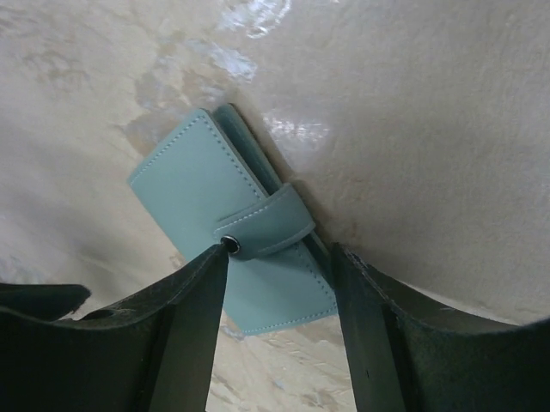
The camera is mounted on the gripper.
how far away is the spot at column 225, row 56 from the camera in this shot
[A] 130 mm
[B] 244 mm
[C] 37 mm
[D] 70 mm
=> A
Along the viewing direction, how far away is the spot at column 494, row 47?
[A] 92 mm
[B] 48 mm
[C] 179 mm
=> A
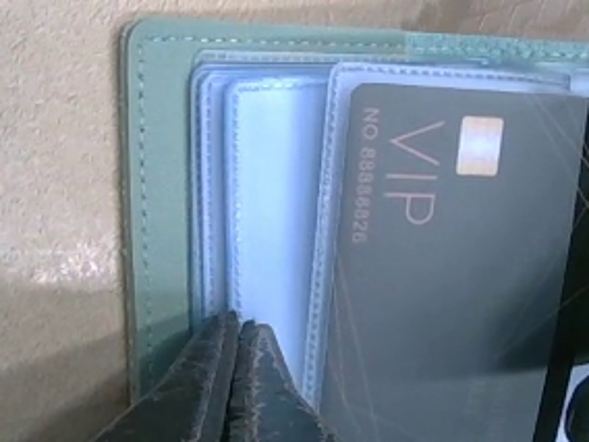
how far away is the spot at column 160, row 231 from the camera in this shot
[A] 142 mm
[B] 71 mm
[C] 35 mm
=> A
Along the viewing direction, how far away is the spot at column 457, row 239?
[A] 152 mm
[B] 85 mm
=> A
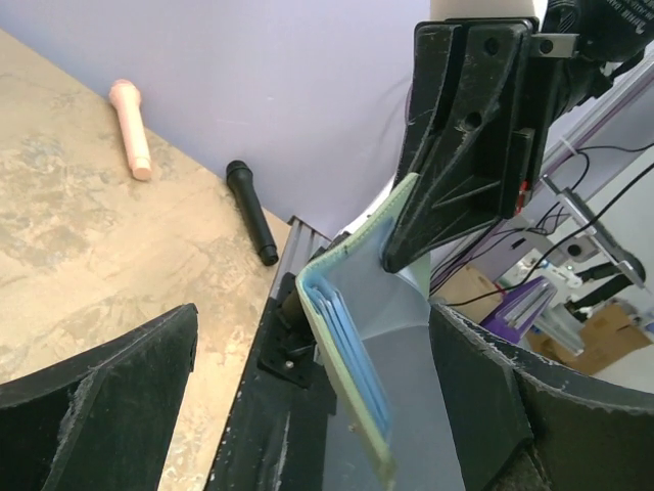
how far away is the spot at column 310, row 411 from the camera in this shot
[A] 232 mm
[B] 454 mm
[C] 888 mm
=> B
Along the viewing direction, how far away is the spot at column 460, row 49?
[A] 194 mm
[B] 356 mm
=> A
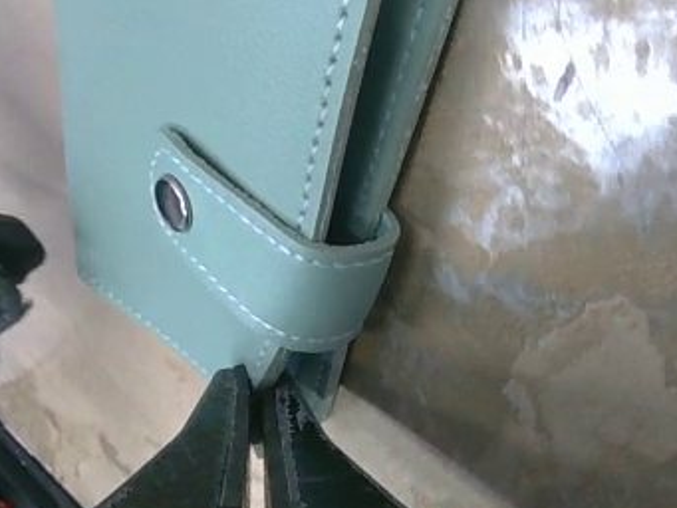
how far away is the spot at column 336, row 201 from the camera in this shot
[A] 447 mm
[B] 180 mm
[C] 283 mm
[D] 114 mm
=> D
Along the viewing direction, how far away is the spot at column 334, row 366?
[A] 97 mm
[B] 139 mm
=> B
